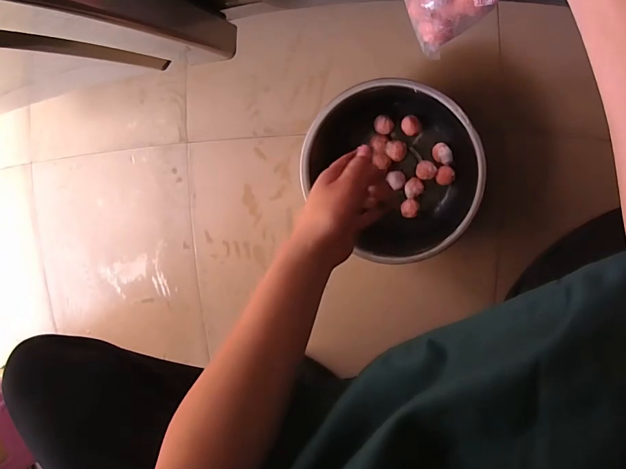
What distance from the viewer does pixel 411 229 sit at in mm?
582

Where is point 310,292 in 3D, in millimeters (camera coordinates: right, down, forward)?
(-2, 52, 377)

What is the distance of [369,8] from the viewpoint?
52.6 cm

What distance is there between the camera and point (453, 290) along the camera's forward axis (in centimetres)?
58.3

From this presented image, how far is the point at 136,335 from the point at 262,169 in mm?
459

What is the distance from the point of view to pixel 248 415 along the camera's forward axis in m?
0.324

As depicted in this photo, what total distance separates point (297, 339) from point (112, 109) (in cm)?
61.5

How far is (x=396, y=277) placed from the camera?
0.610 meters

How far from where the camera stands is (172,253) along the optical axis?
74.7cm

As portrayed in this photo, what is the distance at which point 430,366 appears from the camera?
31.7 cm

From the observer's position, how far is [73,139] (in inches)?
30.55

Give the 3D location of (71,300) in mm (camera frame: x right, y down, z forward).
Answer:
(-577, 151, 877)

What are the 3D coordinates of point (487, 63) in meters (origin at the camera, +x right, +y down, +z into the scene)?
(0.228, -0.232, 0.500)

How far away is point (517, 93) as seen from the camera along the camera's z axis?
1.618ft
